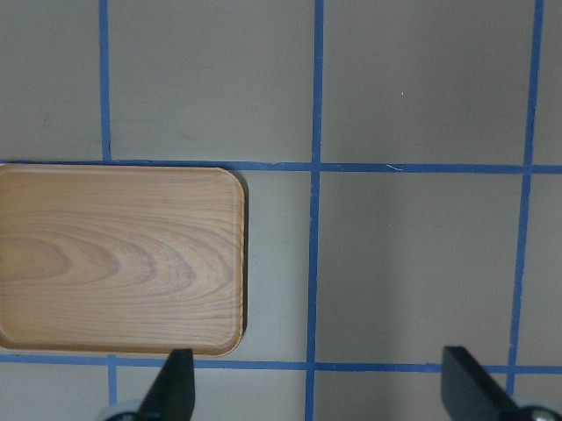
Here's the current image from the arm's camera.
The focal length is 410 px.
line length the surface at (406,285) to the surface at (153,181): 322mm
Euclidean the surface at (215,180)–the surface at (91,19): 230mm
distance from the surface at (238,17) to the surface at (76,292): 375mm
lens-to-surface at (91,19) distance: 463mm
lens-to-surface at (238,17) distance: 460mm
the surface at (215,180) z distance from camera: 475mm
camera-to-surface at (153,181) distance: 477mm
